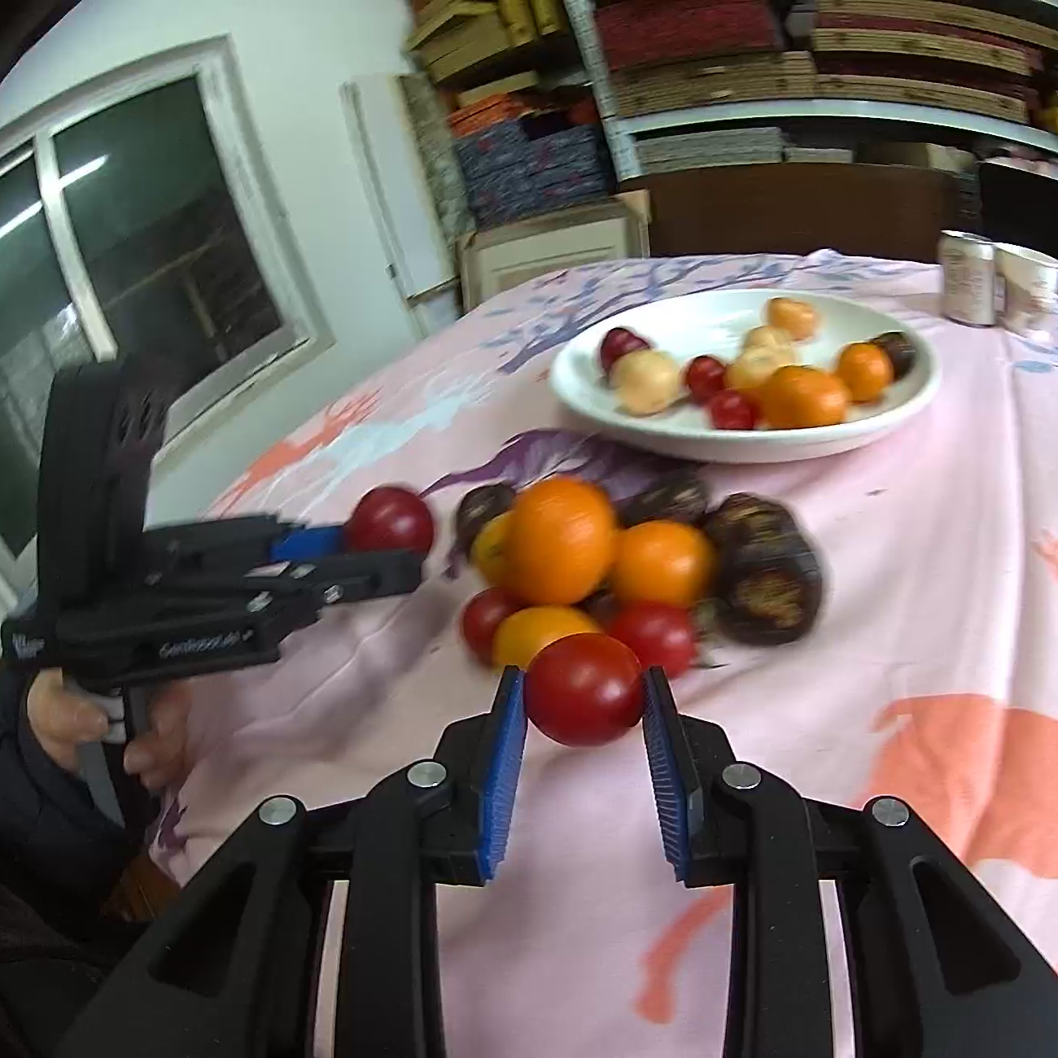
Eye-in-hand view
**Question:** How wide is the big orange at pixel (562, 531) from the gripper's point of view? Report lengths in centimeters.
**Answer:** 3.6

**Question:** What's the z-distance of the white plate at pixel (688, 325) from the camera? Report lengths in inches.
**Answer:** 15.1

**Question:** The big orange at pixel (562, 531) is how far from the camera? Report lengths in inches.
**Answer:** 6.4

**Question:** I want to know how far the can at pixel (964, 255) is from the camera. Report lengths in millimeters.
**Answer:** 301

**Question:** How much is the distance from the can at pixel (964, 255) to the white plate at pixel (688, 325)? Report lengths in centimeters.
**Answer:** 29.1

